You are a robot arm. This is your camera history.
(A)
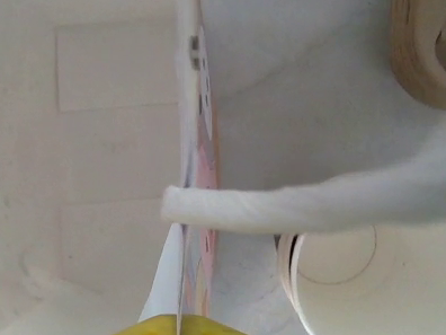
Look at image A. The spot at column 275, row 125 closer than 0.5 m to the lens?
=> yep
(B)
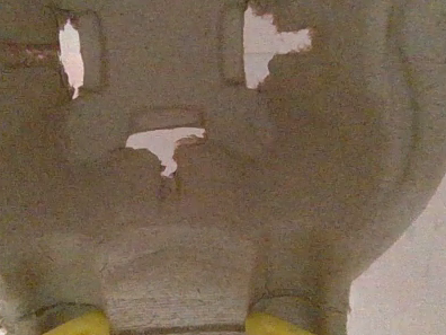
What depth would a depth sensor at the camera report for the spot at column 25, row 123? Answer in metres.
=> ~0.081 m
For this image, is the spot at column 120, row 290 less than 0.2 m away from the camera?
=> yep
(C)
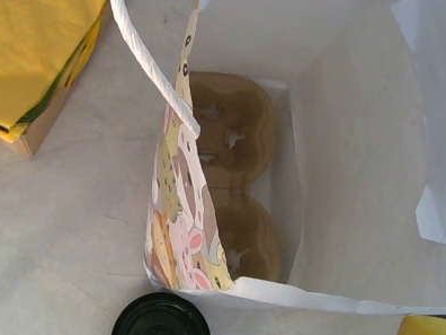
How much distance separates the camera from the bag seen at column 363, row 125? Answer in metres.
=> ~0.332 m
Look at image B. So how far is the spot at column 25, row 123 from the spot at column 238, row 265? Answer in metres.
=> ~0.048 m
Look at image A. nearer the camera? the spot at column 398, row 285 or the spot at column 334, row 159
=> the spot at column 398, row 285
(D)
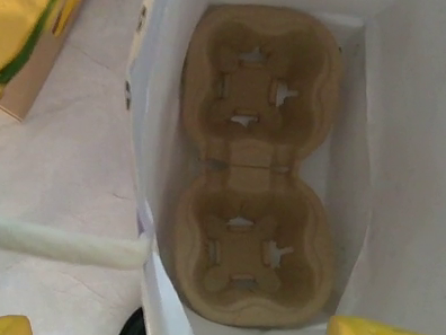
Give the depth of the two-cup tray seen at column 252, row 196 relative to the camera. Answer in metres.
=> ~0.321 m
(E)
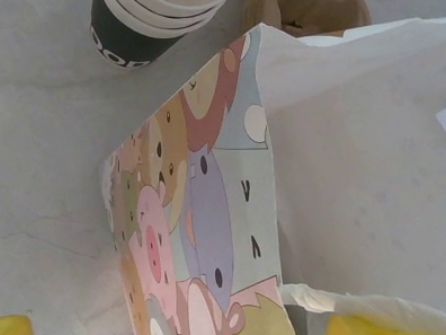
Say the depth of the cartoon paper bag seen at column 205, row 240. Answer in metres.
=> ~0.150 m
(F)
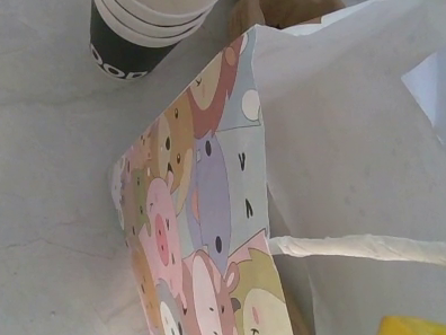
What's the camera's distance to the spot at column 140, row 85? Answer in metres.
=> ~0.409 m
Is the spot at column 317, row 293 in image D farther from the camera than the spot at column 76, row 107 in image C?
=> nope
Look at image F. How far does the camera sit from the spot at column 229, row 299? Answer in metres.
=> ~0.158 m
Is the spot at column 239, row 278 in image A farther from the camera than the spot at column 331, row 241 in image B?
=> yep
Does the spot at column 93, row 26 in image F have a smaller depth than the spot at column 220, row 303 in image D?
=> nope
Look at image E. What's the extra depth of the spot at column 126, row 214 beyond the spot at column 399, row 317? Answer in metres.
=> ~0.171 m
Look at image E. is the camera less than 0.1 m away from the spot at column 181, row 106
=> nope
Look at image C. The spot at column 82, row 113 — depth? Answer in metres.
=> ~0.442 m
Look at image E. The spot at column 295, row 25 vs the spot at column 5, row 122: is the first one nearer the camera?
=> nope
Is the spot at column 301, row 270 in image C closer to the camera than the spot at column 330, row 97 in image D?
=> nope
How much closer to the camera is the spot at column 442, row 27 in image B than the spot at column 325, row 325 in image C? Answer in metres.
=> 0.369 m
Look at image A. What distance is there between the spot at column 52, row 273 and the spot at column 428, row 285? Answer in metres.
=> ~0.258 m
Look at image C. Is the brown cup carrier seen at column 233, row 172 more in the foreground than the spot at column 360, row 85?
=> nope
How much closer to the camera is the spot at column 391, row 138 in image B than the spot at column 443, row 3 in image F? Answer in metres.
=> 0.110 m
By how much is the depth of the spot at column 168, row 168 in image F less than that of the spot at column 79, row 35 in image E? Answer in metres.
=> 0.153 m
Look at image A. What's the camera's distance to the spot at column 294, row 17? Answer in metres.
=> ~0.344 m
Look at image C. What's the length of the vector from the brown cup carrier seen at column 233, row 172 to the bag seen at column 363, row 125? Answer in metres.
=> ~0.141 m
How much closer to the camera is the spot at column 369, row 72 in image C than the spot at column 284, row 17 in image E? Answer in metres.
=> 0.077 m
